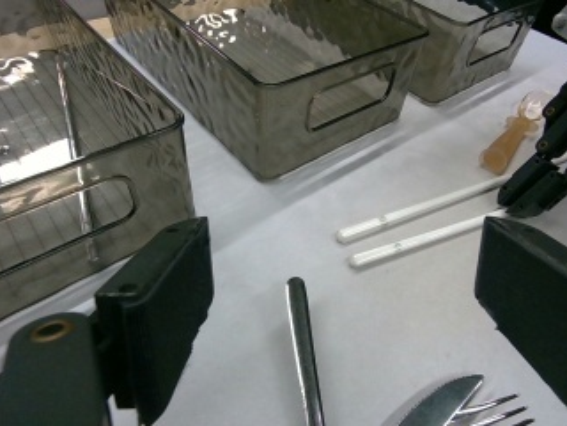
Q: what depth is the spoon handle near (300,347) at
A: 17.8 cm
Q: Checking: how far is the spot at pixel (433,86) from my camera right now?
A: 33.6 cm
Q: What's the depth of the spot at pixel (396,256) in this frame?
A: 23.5 cm
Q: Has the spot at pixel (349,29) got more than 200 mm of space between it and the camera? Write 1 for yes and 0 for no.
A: 1
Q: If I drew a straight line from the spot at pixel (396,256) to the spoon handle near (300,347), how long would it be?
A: 9.1 cm
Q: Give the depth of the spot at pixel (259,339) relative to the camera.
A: 19.7 cm
